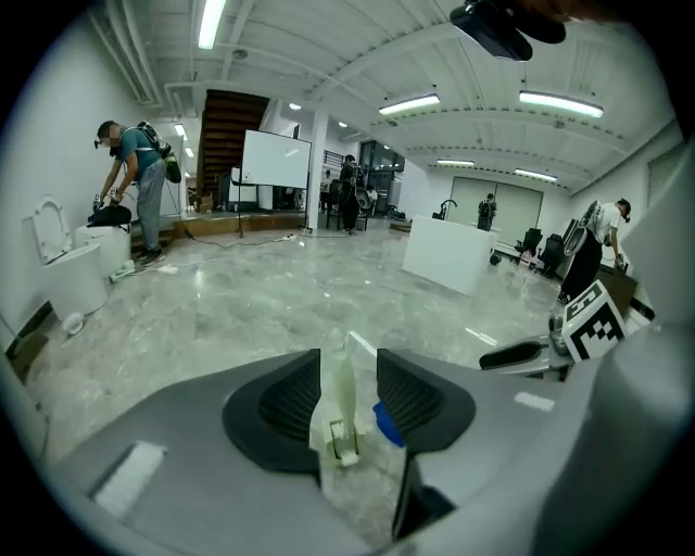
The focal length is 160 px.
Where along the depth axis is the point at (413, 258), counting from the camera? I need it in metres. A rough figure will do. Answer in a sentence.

The estimated depth of the point at (413, 258) from the camera is 1.5 m.

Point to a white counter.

(450, 251)

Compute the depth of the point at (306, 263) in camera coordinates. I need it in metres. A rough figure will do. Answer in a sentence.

The point at (306, 263) lies at roughly 1.5 m from the camera.

